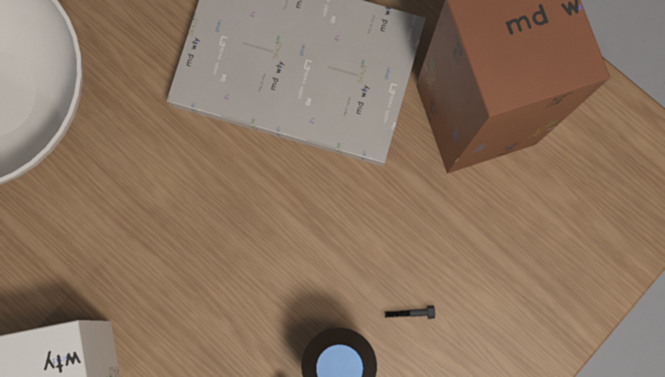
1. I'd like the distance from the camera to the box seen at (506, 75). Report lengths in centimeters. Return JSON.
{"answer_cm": 54.3}
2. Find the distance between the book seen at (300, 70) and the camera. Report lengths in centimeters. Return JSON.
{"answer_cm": 73.4}
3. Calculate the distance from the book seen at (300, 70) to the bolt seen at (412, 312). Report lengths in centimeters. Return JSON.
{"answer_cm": 21.2}
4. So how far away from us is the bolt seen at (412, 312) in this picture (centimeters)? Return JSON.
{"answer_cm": 71.5}
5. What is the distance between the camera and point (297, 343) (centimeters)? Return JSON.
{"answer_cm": 71.8}
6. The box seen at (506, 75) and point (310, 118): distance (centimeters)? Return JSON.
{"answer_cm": 22.2}
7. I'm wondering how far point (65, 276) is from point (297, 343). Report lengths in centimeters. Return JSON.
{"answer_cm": 19.2}
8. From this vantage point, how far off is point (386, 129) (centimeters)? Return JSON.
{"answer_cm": 72.7}
